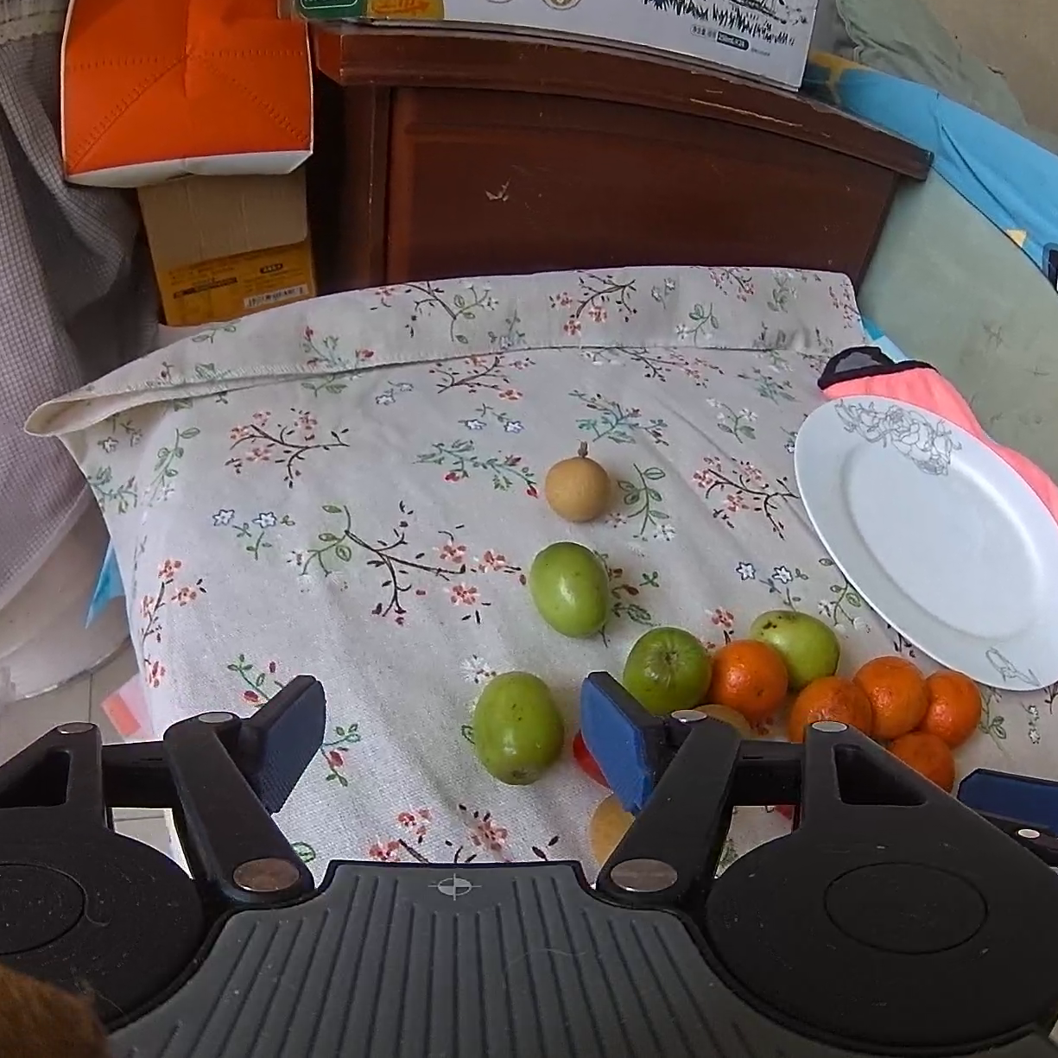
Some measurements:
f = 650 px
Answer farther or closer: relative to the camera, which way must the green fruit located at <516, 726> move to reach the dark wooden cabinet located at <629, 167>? farther
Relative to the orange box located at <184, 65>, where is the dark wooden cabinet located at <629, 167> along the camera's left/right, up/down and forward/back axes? right 27.9 cm, then down 6.7 cm, then forward 4.6 cm
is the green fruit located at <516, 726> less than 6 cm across yes
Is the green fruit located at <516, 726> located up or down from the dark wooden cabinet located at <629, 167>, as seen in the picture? down
